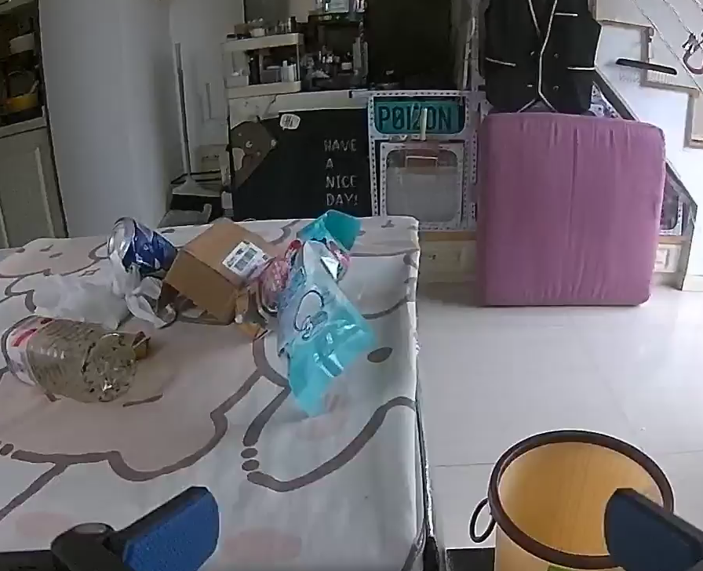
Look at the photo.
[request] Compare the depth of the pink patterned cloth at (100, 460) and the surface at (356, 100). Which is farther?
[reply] The surface at (356, 100), it's more distant.
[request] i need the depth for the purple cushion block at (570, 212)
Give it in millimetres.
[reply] Roughly 2133mm.
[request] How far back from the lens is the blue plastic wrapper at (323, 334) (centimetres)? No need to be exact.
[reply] Its depth is about 44cm.
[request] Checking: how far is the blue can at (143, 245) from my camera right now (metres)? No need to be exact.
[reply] Roughly 0.67m from the viewpoint.
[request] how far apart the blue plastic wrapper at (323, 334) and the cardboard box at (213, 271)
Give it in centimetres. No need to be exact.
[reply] 20cm
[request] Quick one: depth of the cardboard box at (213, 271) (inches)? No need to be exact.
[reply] I'd say 24in.
